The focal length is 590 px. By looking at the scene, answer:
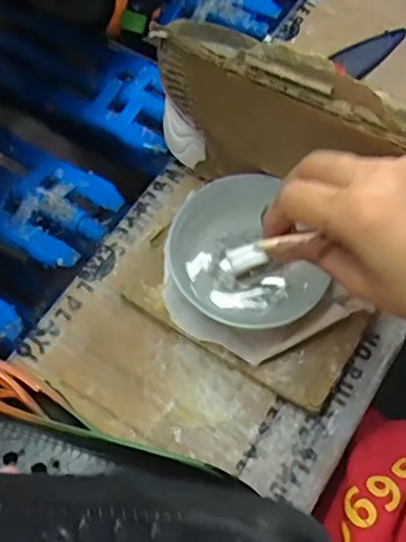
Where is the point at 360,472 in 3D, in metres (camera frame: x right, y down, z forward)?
(0.113, 0.144, 0.409)

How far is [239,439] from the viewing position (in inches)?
15.72

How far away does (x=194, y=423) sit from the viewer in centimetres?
40.4

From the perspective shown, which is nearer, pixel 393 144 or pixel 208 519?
pixel 208 519

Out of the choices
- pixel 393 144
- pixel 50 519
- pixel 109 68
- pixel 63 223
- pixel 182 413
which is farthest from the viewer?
pixel 109 68

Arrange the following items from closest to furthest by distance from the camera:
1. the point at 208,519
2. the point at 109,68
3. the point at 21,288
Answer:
the point at 208,519 < the point at 109,68 < the point at 21,288

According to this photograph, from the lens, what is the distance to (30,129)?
32.68 inches

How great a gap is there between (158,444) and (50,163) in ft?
0.956

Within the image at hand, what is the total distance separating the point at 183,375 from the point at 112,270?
10.2 cm

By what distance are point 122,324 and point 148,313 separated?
0.072 ft

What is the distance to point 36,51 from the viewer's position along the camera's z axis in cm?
62.5

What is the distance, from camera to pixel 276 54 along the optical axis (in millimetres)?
298

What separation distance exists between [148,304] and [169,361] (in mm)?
45

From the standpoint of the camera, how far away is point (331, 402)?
41.1cm

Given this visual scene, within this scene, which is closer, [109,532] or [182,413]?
[109,532]

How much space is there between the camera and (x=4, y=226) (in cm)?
53.1

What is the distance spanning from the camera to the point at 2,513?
0.192m

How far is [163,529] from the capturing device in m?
0.227

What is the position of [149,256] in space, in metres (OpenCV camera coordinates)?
(-0.041, -0.011, 0.460)

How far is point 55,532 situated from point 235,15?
56.4 cm

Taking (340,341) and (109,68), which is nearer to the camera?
(340,341)

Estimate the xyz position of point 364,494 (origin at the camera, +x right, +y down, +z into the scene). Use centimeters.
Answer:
(11.2, 15.5, 39.5)
